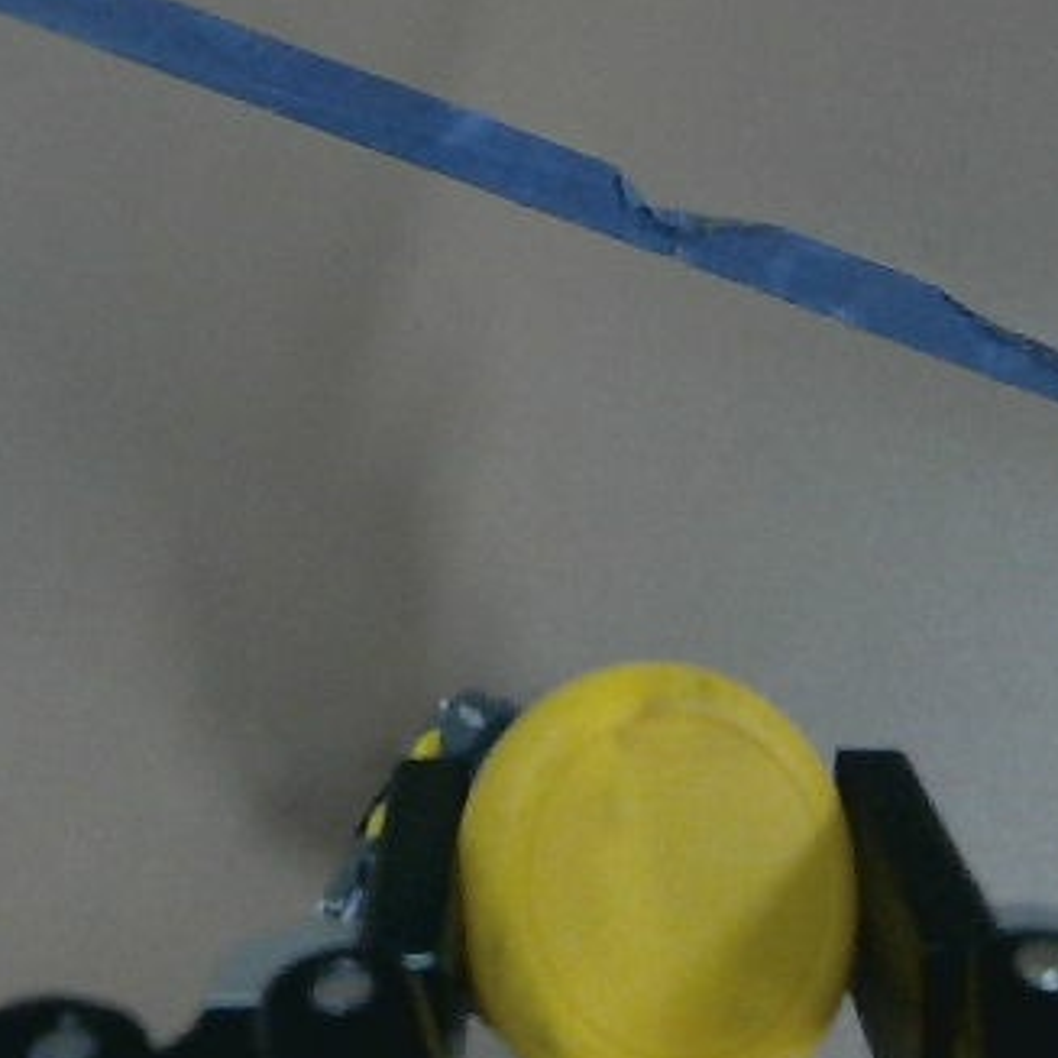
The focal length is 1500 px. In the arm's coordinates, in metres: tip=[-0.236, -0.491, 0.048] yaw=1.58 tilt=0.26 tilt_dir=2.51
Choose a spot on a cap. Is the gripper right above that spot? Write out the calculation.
Cap: at (655, 907)
Spot straight below the gripper: (649, 850)
Gap right in the image ≈ -0.005 m
Gap up in the image ≈ 0.001 m
Image right, in the arm's axes = (cos(yaw), sin(yaw)) = (cos(1.58), sin(1.58)) = (-0.009, 1.000)
Image up, in the arm's axes = (-sin(yaw), cos(yaw)) = (-1.000, -0.009)
Move = gap right × image right + gap up × image up = -0.005 × (-0.009, 1.000) + 0.001 × (-1.000, -0.009) = (-0.001, -0.005) m
Goal = tip + move = (-0.236, -0.491) + (-0.001, -0.005) = (-0.237, -0.496) m
Distance to move = √((-0.001)² + (-0.005)²) = 0.005 m
Lined up (within 0.02 m)? 0.005 < 0.02, so yes
